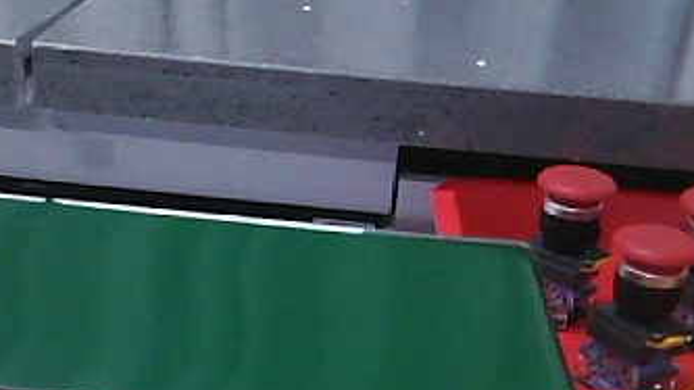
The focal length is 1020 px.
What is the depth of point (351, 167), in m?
0.628
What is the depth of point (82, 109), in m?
0.611
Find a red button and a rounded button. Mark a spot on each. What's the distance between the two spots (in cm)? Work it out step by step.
Red button: at (578, 186), depth ≈ 49.9 cm
Rounded button: at (657, 249), depth ≈ 43.8 cm
Gap in the image plane ≈ 3.9 cm
Depth gap = 49.9 - 43.8 = 6.1 cm
Distance = √(gap in the image plane² + depth gap²) = √(3.9² + 6.1²) = 7.2 cm
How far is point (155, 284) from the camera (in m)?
0.398
